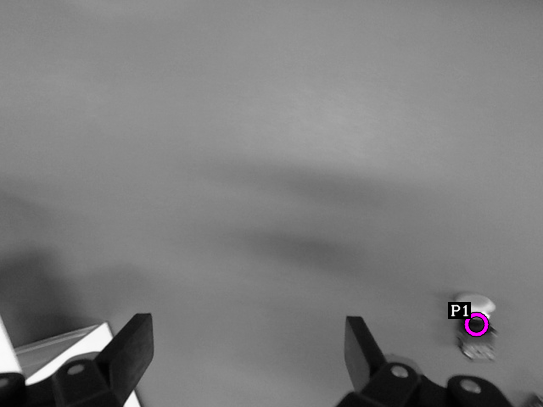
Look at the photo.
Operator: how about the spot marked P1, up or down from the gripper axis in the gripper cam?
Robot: down
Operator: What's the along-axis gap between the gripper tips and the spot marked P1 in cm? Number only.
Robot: 23.3
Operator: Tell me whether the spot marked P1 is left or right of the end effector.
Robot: right
